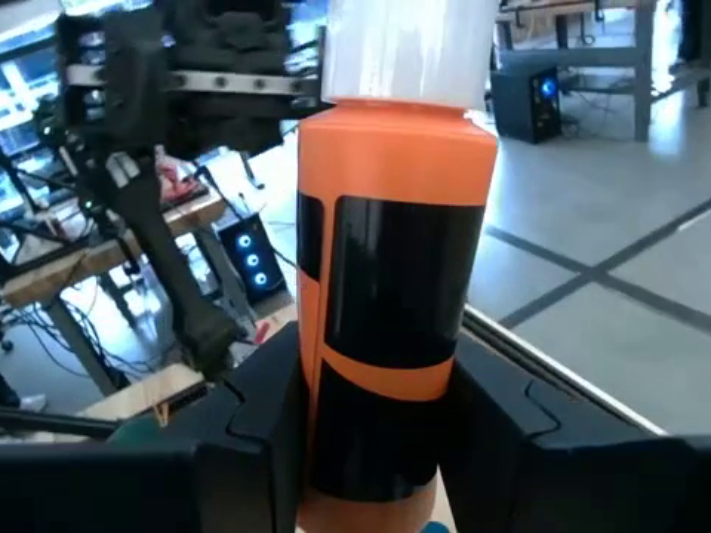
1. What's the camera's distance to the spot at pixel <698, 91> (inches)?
130.9
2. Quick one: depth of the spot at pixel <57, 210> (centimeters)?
205.2
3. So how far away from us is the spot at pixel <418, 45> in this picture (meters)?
0.067
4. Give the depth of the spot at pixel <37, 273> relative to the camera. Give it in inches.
60.5
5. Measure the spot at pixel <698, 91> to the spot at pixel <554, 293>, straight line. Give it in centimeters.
227.9
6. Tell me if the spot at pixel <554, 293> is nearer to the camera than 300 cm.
yes
